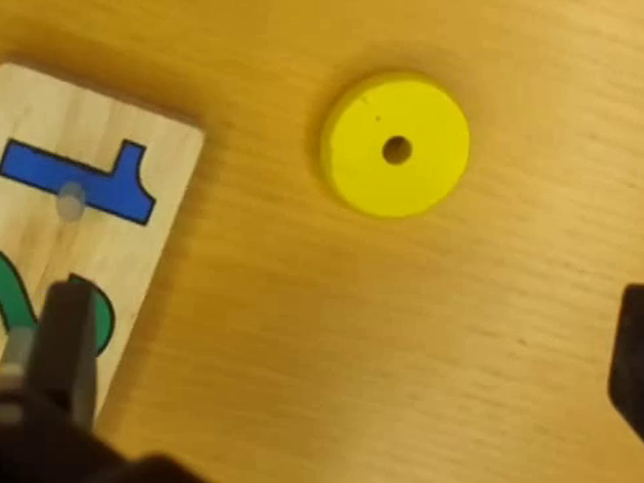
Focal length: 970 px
**Not the pixel distance, the real one: how far is the surface at (x=58, y=250) from the yellow circle at (x=396, y=146)? In centimeters, please. Format: JSON**
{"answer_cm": 9.0}

**Not the pixel distance, the real one: how far is the surface at (x=479, y=65) from the surface at (x=376, y=225)? In centimeters, please. Format: JSON**
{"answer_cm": 4.9}

**Not the pixel distance, the real one: how far is the surface at (x=405, y=369) from the surface at (x=529, y=17)? In centimeters, please. Format: JSON**
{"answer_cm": 10.1}

**Not the pixel distance, the real one: how far is the surface at (x=66, y=303) from the surface at (x=306, y=229)? In centimeters, please. Format: JSON**
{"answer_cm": 12.6}

